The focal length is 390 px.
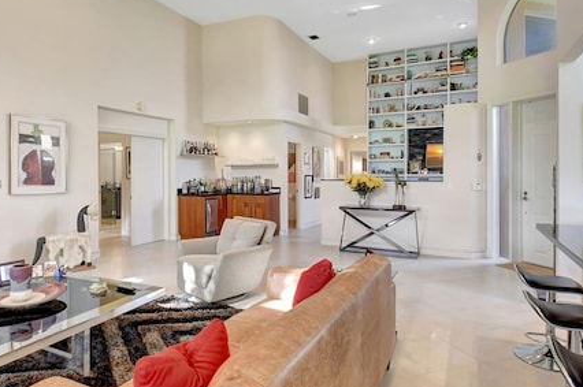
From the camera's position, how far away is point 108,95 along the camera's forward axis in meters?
6.07

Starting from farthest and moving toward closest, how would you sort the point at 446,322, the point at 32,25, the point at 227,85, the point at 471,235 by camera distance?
the point at 227,85
the point at 471,235
the point at 32,25
the point at 446,322

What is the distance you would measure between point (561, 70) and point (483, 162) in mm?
2467

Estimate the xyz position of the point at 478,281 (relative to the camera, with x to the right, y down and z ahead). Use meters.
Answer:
(2.19, 1.03, 4.85)

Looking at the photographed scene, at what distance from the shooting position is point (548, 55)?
16.7 ft

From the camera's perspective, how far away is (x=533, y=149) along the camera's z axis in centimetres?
568

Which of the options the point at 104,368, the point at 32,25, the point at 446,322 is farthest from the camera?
the point at 32,25

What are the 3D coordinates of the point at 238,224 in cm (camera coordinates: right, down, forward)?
(-59, 34, 430)

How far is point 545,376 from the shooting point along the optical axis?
8.65 feet

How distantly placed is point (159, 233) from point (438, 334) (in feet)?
19.2

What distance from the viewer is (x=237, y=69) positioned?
26.5ft

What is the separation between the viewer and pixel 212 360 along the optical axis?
1.26 metres

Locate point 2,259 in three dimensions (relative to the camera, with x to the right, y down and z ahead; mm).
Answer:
(-3621, 818, 4681)

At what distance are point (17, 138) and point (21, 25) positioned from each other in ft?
4.83

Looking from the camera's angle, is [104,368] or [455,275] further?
[455,275]

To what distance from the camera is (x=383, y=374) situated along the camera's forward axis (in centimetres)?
239

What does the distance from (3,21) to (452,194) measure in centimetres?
659

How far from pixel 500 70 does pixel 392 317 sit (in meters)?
4.67

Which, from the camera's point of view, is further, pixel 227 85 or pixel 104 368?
pixel 227 85

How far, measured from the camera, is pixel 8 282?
113 inches

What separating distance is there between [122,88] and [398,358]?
18.9ft

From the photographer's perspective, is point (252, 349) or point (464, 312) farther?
point (464, 312)

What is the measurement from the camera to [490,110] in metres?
5.93
